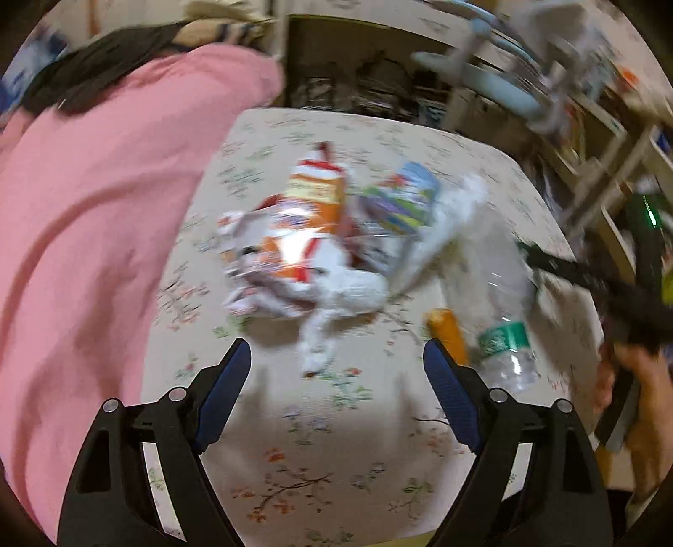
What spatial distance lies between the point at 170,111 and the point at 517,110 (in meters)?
0.749

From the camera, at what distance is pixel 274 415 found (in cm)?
13.3

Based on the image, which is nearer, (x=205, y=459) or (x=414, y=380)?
(x=205, y=459)

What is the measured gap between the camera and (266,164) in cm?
24.9

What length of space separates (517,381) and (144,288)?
26.8 cm

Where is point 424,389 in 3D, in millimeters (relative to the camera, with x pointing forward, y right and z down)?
(154, 60, 77)

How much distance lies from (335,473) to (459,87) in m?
0.774

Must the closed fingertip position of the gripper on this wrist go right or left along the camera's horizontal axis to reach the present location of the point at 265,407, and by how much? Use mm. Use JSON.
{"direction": "left", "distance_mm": 40}

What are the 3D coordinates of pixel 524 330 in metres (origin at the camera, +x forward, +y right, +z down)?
(0.135, 0.126, 0.038)

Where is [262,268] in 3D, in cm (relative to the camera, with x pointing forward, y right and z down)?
(13.2, -3.8, -0.3)

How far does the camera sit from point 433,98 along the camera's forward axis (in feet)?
3.944

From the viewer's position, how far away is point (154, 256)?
170mm

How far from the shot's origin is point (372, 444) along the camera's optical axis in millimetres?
131

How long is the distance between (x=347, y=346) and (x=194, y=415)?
0.114 m

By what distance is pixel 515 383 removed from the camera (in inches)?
4.92

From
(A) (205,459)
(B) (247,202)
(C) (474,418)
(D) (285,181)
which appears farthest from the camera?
(D) (285,181)

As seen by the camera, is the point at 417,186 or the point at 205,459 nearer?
the point at 205,459

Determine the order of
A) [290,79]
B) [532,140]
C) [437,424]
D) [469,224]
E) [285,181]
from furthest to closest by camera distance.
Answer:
[290,79] → [532,140] → [285,181] → [469,224] → [437,424]

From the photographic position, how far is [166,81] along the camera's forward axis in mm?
295

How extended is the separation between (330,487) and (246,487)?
4.9cm

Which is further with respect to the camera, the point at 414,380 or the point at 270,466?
the point at 414,380

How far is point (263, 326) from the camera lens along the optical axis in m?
0.161

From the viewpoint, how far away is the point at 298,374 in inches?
5.86

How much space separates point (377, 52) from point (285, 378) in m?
1.690

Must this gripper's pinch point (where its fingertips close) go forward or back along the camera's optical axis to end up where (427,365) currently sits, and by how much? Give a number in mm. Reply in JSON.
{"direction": "back", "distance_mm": 24}

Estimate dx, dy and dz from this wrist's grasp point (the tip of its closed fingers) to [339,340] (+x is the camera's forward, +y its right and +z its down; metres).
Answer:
(0.035, 0.003, 0.009)

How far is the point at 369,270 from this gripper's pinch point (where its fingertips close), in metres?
0.050
